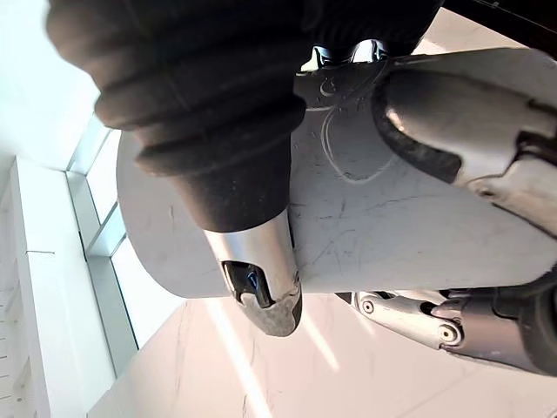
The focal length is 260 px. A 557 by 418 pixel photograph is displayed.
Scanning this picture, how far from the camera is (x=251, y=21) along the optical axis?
42mm

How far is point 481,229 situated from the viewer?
2.85 inches

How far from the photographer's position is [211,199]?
0.197 ft

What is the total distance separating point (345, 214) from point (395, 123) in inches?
1.09

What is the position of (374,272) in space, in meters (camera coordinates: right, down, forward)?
(0.034, 0.018, 0.087)

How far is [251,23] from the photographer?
4.3 cm

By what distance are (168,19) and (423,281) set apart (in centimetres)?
9.5

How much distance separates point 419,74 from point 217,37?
0.187 ft

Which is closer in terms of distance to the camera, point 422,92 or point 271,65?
point 271,65

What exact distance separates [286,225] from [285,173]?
1.6cm

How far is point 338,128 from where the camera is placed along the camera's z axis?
0.248ft

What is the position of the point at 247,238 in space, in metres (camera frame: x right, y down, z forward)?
(-0.006, 0.005, 0.067)

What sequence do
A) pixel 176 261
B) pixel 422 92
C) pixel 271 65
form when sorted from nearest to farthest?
pixel 271 65 < pixel 422 92 < pixel 176 261

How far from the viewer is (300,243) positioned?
0.08m

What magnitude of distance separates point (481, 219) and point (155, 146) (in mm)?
84

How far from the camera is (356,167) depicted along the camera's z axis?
0.07 metres

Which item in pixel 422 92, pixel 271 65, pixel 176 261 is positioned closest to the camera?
pixel 271 65

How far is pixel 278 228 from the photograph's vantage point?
0.226ft

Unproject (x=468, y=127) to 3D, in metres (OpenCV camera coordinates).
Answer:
(0.046, -0.021, 0.062)

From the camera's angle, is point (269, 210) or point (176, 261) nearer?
point (269, 210)

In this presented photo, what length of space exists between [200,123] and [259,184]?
1.8cm

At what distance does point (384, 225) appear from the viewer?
0.257ft

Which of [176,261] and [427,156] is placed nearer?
[427,156]
